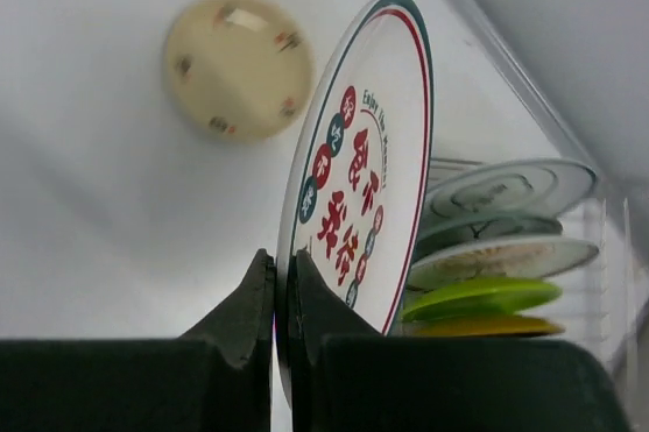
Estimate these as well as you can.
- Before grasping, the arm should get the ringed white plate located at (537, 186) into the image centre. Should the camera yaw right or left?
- Right
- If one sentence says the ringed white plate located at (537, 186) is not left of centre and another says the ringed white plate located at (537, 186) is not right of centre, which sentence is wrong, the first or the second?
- The second
